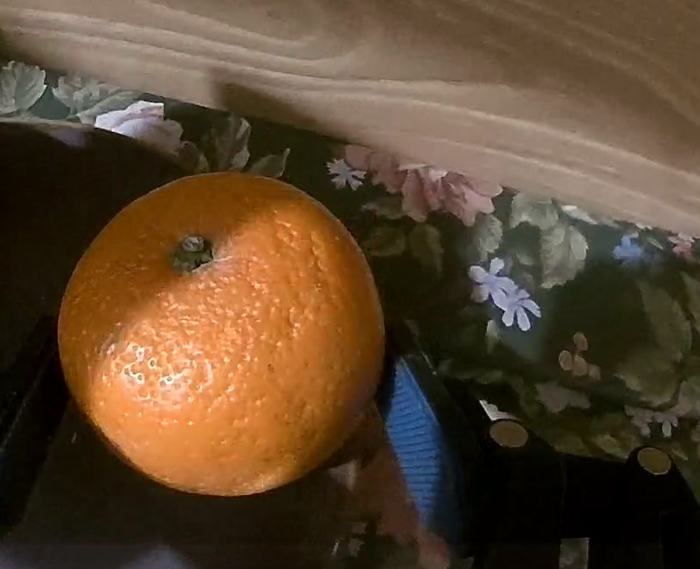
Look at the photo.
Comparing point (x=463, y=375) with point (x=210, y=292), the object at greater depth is point (x=463, y=375).
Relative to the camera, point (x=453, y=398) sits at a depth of 95 millimetres.
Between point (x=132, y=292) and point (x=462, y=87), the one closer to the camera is point (x=132, y=292).
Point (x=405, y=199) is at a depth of 185 millimetres.
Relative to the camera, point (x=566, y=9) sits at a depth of 142 millimetres.
